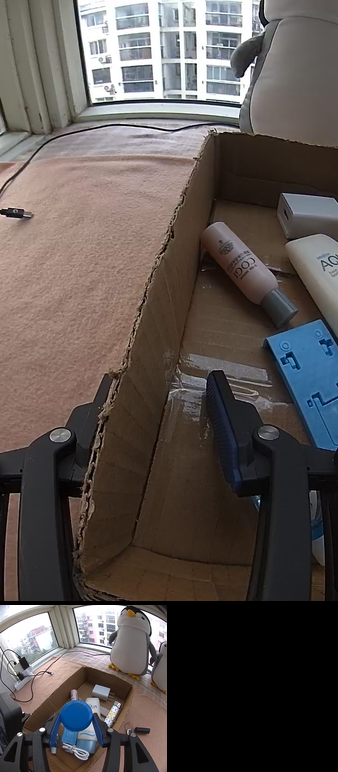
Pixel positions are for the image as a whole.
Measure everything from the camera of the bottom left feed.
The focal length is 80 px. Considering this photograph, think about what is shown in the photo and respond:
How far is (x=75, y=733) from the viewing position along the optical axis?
169 mm

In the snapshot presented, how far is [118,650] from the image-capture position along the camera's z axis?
26.4 cm

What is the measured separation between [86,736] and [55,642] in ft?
1.93

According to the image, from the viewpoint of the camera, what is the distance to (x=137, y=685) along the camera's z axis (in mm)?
260

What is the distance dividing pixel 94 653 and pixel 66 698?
0.33 m

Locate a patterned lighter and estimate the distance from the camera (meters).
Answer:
(113, 714), 0.183 meters

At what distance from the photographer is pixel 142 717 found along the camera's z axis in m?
0.18

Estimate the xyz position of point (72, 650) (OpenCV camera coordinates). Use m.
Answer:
(-0.070, -0.263, 0.499)

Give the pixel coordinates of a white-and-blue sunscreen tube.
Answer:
(90, 725)

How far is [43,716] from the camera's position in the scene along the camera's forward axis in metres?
0.18

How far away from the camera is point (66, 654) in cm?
46.7

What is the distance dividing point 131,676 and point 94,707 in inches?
9.02

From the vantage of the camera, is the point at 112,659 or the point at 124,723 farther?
the point at 112,659

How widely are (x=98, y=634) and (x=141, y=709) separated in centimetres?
44.8

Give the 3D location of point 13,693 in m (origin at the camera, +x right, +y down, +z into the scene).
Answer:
(-0.320, 0.019, 0.260)

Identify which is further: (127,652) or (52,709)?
(127,652)

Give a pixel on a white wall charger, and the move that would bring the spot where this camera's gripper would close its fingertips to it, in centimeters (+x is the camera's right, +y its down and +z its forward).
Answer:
(101, 692), offset (6.1, -3.5, 9.1)

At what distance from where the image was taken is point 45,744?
54 millimetres

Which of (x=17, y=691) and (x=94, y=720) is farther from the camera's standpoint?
(x=17, y=691)

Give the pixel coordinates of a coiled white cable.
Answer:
(75, 751)

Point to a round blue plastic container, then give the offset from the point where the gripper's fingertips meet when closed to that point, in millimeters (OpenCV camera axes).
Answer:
(76,715), offset (1, -8, -19)

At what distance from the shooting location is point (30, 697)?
27.1 centimetres
